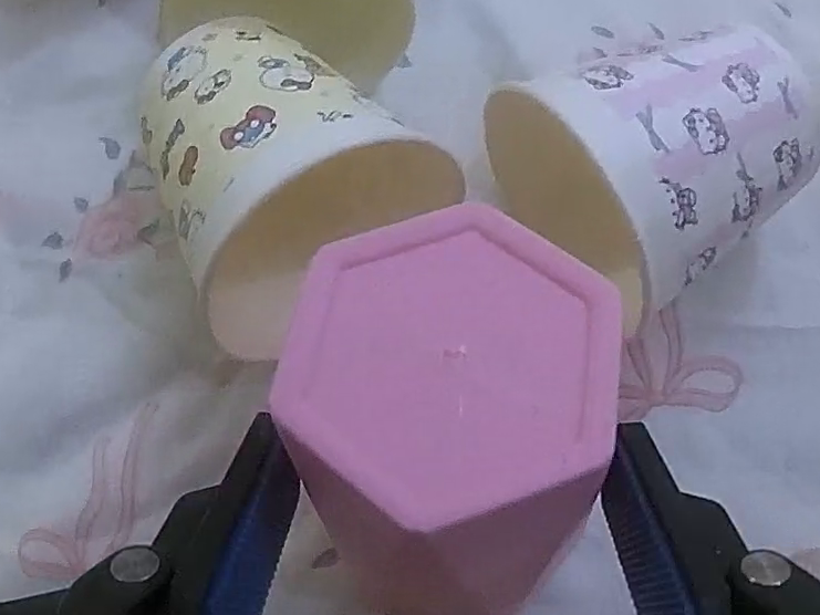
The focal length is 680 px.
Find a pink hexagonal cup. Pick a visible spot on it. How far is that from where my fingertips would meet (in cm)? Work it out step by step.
Where the fingertips would meet: pixel (446, 440), depth ≈ 13.1 cm
Pink hexagonal cup: pixel (453, 354), depth ≈ 9.3 cm
Ahead = object depth − fingertip depth = 9.3 − 13.1 = -3.8 cm
Right of the fingertips ≈ 0.1 cm
Down from the fingertips ≈ -2.2 cm
Distance = √(ahead² + right² + down²) = √((-3.8)² + 0.1² + (-2.2)²) = 4.4 cm
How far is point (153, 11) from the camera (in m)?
0.23
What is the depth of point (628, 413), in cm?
17.7
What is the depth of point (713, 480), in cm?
16.9
